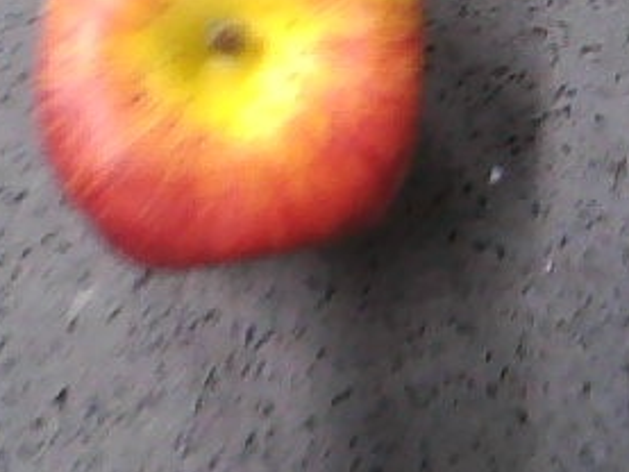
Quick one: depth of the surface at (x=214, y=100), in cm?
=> 17.7 centimetres.
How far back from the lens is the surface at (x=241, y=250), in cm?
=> 18.3 centimetres.
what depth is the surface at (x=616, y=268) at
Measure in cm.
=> 24.3 centimetres.
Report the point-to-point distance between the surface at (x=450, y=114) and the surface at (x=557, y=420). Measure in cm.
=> 6.8 centimetres.
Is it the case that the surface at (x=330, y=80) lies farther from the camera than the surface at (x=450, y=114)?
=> No.
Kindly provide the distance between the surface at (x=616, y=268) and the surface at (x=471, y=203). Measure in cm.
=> 3.4 centimetres.
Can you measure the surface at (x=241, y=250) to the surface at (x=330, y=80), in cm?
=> 3.1 centimetres.
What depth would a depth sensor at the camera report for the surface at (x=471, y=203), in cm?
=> 24.2 centimetres.
